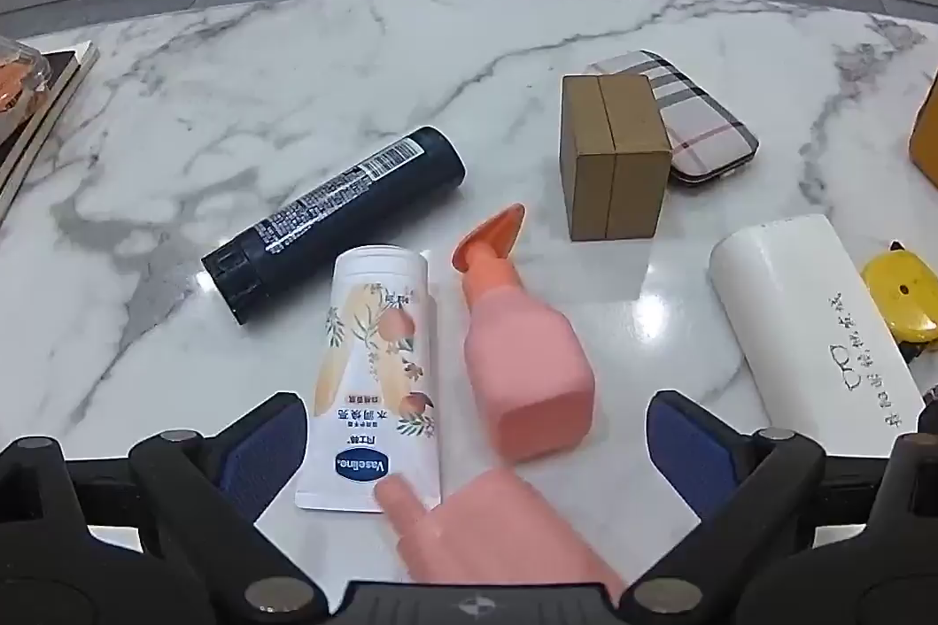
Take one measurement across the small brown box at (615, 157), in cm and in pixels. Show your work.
Real size ~ 7.9 cm
Endpoints: (611, 75), (619, 238)
Apparent size = sqrt((619 - 611)**2 + (238 - 75)**2) = 163 px
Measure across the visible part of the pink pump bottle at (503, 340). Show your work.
Real size ~ 4.0 cm
Endpoints: (465, 355), (565, 317)
Apparent size = sqrt((565 - 465)**2 + (355 - 317)**2) = 107 px
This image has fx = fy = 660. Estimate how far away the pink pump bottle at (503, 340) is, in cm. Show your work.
Depth = focal length * real size / apparent size = 660 * 4.0 / 107 = 24.7 cm
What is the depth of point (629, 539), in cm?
22.7
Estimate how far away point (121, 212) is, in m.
0.358
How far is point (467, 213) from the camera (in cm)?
33.6
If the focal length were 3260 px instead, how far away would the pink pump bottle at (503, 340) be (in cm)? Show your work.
Depth = focal length * real size / apparent size = 3260 * 4.0 / 107 = 121.9 cm
